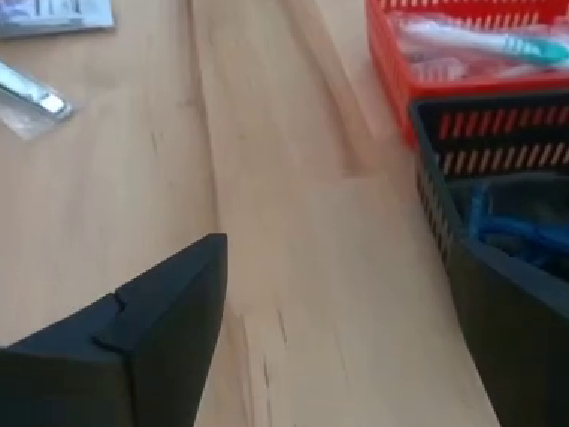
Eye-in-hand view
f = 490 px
**Question:** With respect to the gripper, is the toothpaste tube at pixel <30, 14> located on the left or on the right?
**Answer:** Left, I think.

**Question:** Moving forward 20 in along where it's aimed, does the hand stay short of the toothpaste tube at pixel <30, 14>? (yes/no)
**Answer:** No

**Question:** Need the vertical delta between the gripper's pointing axis and the toothpaste tube at pixel <30, 14> in gripper coordinates. I need it in inches.
**Answer:** Target offset 1.6 in up.

